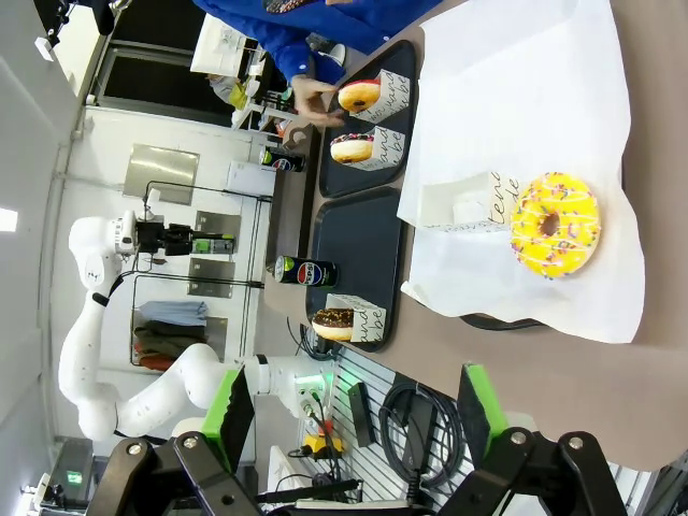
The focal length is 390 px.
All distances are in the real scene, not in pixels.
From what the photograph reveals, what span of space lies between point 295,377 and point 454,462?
54.5 cm

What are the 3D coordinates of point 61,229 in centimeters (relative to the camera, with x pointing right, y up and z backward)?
(-302.4, 38.7, -338.5)

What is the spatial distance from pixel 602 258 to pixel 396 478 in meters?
0.671

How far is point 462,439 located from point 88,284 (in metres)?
0.867

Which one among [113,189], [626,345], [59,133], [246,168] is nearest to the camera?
[626,345]

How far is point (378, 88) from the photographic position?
55.5cm

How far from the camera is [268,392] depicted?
1.072 meters

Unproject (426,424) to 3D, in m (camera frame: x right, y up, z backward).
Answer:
(0.152, -0.296, -0.677)

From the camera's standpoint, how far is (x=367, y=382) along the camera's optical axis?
89.8cm

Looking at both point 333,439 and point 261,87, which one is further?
point 261,87

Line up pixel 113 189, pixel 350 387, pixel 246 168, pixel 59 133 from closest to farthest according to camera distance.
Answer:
pixel 350 387 → pixel 59 133 → pixel 113 189 → pixel 246 168

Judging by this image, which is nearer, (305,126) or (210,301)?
(305,126)

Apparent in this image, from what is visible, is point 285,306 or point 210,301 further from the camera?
point 210,301

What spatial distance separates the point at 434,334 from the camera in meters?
0.486

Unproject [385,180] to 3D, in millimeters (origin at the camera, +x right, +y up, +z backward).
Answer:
(67, 141, -630)

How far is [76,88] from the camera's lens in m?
3.069

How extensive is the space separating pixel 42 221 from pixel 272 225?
3343mm

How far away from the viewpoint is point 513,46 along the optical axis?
0.368 metres

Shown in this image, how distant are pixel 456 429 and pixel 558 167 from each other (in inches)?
18.73

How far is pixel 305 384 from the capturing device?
3.381ft

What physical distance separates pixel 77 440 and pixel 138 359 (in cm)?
134.4

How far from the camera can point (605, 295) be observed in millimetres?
267

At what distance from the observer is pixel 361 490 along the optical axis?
0.858m
